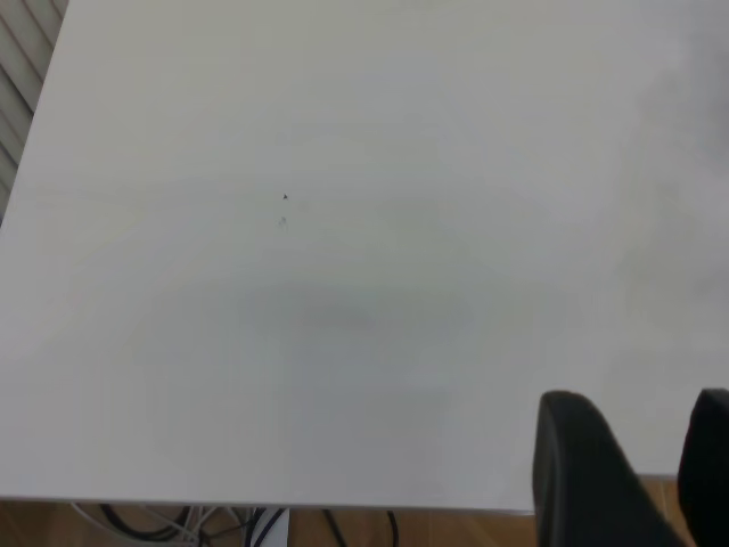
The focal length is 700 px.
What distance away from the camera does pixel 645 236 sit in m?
0.533

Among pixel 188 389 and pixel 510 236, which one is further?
pixel 510 236

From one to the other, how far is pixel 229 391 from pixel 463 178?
9.66 inches

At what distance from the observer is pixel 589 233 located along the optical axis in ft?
1.757

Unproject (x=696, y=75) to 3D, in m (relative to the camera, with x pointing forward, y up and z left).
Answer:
(0.597, 0.175, -0.274)

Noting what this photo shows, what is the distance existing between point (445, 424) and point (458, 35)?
349mm

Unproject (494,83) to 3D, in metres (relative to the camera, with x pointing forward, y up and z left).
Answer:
(0.599, 0.169, -0.105)

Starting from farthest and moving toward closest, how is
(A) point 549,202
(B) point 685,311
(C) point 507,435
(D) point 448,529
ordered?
(D) point 448,529 > (A) point 549,202 > (B) point 685,311 > (C) point 507,435

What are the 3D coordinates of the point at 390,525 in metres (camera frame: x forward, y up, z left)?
(1.396, -0.487, -0.035)

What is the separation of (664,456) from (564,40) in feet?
1.188

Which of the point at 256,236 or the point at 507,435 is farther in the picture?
the point at 256,236

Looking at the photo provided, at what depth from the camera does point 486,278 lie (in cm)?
52.1

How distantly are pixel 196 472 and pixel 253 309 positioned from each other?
0.395 feet

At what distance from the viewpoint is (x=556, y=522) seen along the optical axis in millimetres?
81

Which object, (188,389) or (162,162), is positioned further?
(162,162)

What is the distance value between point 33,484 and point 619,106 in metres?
0.526

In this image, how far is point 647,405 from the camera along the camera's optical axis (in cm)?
47.8

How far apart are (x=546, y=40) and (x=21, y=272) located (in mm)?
473

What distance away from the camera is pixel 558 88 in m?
0.595

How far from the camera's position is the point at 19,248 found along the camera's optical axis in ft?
1.773

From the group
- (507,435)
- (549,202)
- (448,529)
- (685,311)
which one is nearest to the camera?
(507,435)

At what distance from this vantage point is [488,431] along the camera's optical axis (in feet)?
1.552

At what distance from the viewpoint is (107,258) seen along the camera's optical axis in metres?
0.535
